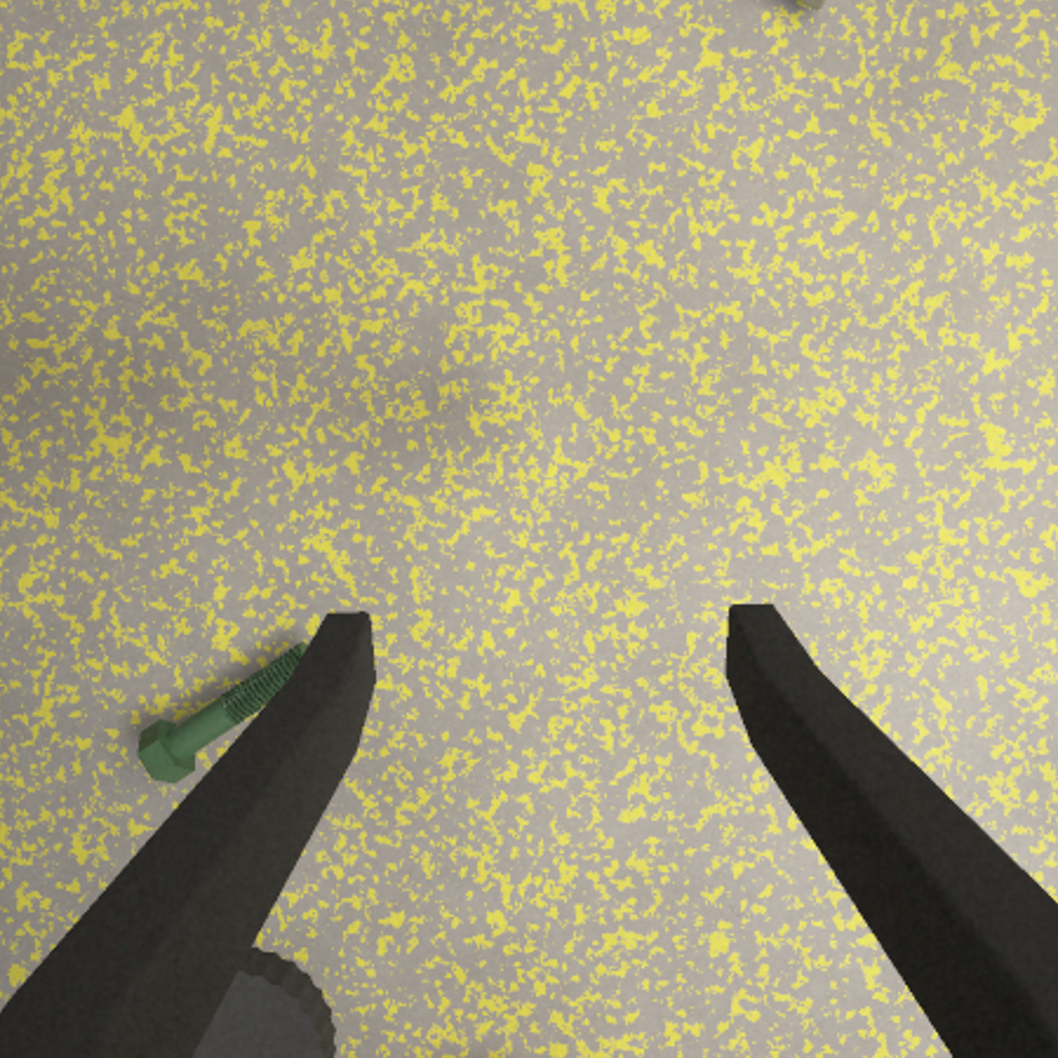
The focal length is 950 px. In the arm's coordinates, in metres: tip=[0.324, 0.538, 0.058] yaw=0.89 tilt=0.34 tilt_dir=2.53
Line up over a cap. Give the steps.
Cap: pixel (271, 1014)
Going straight down, the gripper lands at: (551, 577)
Gap right in the image ~ -0.083 m
Gap up in the image ~ -0.121 m
Image right, in the arm's axes = (cos(yaw), sin(yaw)) = (cos(0.89), sin(0.89)) = (0.629, 0.777)
Image up, in the arm's axes = (-sin(yaw), cos(yaw)) = (-0.777, 0.629)
Move = gap right * image right + gap up * image up = -0.083 * (0.629, 0.777) + (-0.121) * (-0.777, 0.629) = (0.042, -0.141) m
Target = tip + move = (0.324, 0.538) + (0.042, -0.141) = (0.366, 0.397) m
Distance to move = sqrt(0.042**2 + (-0.141)**2) = 0.147 m
Already lined up (within 0.02 m)? 0.147 >= 0.02, so no
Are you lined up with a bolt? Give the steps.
Bolt: pixel (210, 722)
Going straight down, the gripper lands at: (551, 577)
Gap right in the image ~ -0.098 m
Gap up in the image ~ -0.038 m
Image right, in the arm's axes = (cos(yaw), sin(yaw)) = (cos(0.89), sin(0.89)) = (0.629, 0.777)
Image up, in the arm's axes = (-sin(yaw), cos(yaw)) = (-0.777, 0.629)
Move = gap right * image right + gap up * image up = -0.098 * (0.629, 0.777) + (-0.038) * (-0.777, 0.629) = (-0.032, -0.100) m
Target = tip + move = (0.324, 0.538) + (-0.032, -0.100) = (0.292, 0.438) m
Distance to move = sqrt((-0.032)**2 + (-0.100)**2) = 0.105 m
Lined up (within 0.02 m)? 0.105 >= 0.02, so no
